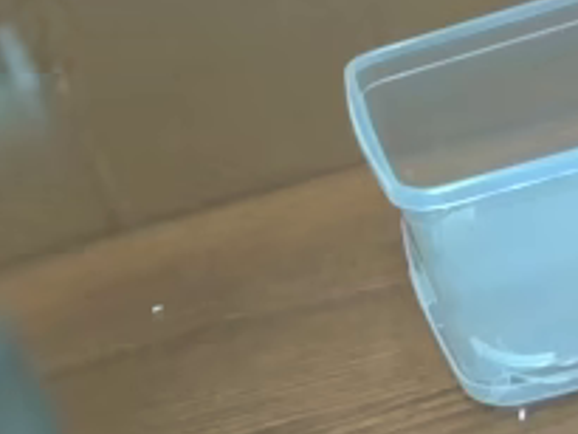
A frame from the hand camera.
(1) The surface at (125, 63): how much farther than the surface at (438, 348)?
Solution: 17.1 cm
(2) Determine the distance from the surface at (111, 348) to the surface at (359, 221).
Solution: 16.9 cm
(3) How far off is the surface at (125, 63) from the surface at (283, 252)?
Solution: 16.7 cm
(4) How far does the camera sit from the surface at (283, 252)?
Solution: 56.3 cm
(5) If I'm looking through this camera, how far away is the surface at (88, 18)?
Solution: 58.9 cm
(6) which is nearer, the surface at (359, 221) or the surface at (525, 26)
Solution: The surface at (525, 26)
